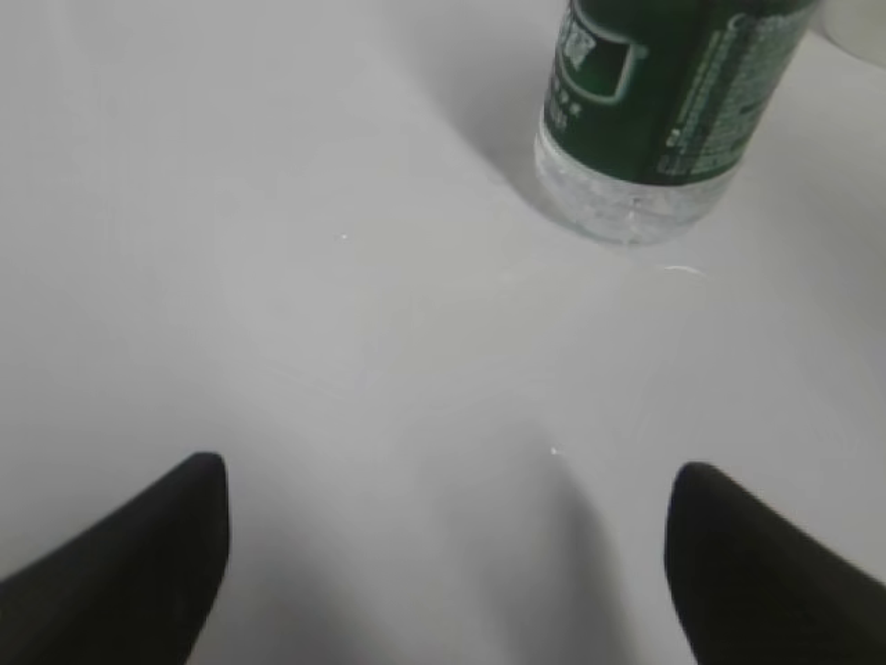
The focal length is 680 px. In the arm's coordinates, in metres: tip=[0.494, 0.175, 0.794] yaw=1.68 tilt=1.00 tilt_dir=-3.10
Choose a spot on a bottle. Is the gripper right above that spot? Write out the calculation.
Bottle: pixel (662, 86)
Spot straight below the gripper: (439, 557)
Gap right in the image ~ 0.038 m
Gap up in the image ~ 0.076 m
Image right, in the arm's axes = (cos(yaw), sin(yaw)) = (cos(1.68), sin(1.68)) = (-0.109, 0.994)
Image up, in the arm's axes = (-sin(yaw), cos(yaw)) = (-0.994, -0.109)
Move = gap right * image right + gap up * image up = 0.038 * (-0.109, 0.994) + 0.076 * (-0.994, -0.109) = (-0.080, 0.029) m
Target = tip + move = (0.494, 0.175) + (-0.080, 0.029) = (0.414, 0.204) m
Length of the move = sqrt((-0.080)**2 + 0.029**2) = 0.085 m
Lined up (within 0.02 m)? 0.085 >= 0.02, so no
